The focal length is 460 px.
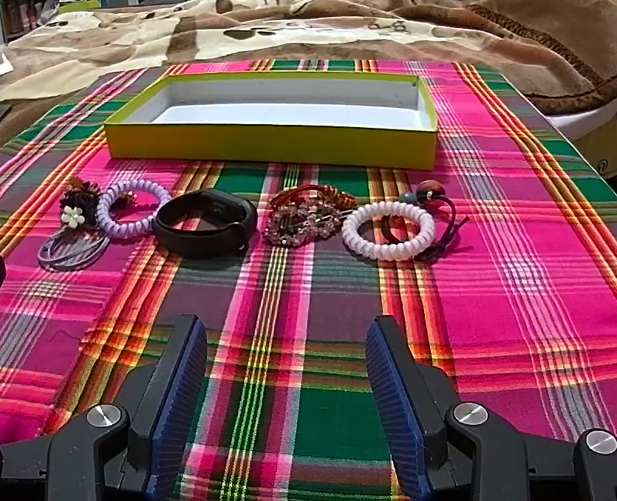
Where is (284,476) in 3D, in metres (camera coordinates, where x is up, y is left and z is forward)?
(-0.085, 0.008, 0.155)

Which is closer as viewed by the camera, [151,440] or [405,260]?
[151,440]

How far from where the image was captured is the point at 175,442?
0.276ft

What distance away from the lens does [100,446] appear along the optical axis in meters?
0.069

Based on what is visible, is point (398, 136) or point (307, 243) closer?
point (307, 243)

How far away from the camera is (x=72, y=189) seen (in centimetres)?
29.0

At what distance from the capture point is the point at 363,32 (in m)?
0.997

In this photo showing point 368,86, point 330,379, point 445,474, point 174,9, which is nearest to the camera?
point 445,474

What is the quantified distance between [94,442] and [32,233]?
272 mm

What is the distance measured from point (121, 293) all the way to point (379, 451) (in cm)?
15.9

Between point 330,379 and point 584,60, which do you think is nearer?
point 330,379

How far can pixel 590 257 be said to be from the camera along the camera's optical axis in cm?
25.2

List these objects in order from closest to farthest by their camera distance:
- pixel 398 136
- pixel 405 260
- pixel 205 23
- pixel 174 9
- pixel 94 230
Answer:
pixel 405 260, pixel 94 230, pixel 398 136, pixel 205 23, pixel 174 9

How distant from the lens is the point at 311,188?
0.292 metres

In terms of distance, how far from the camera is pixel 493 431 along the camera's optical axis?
0.247 feet

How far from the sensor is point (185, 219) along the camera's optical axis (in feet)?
0.964

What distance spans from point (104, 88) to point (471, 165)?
0.481 m

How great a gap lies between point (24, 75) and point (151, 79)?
504 mm

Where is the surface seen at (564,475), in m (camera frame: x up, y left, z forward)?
(-0.042, -0.048, 0.067)

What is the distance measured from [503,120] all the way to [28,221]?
449 mm

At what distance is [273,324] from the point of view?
8.63 inches

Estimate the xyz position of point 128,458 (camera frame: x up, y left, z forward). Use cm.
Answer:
(-3.8, 3.2, 7.2)

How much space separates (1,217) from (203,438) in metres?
0.257
